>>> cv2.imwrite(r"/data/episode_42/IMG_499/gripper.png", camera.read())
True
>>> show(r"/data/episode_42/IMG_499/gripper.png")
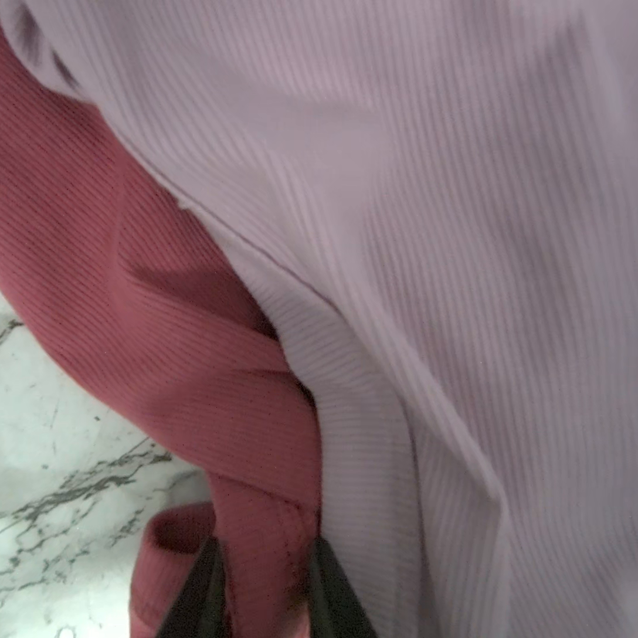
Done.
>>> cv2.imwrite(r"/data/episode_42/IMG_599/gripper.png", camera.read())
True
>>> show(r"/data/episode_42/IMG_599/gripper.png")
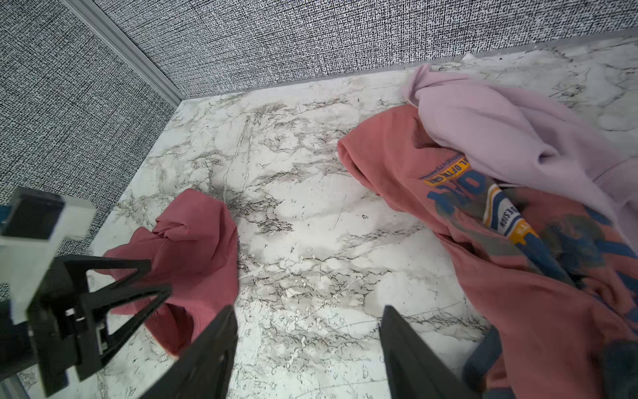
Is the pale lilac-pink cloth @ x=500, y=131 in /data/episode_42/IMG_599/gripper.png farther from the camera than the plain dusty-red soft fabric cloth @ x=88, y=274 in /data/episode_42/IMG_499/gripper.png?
yes
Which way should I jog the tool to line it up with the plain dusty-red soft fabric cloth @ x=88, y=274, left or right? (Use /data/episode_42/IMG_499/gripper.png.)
left
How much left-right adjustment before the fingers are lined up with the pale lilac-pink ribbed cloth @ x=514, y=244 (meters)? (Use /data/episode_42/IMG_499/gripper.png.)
0.048 to the right
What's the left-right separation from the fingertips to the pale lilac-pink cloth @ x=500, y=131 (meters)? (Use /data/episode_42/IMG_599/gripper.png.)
0.149 to the right
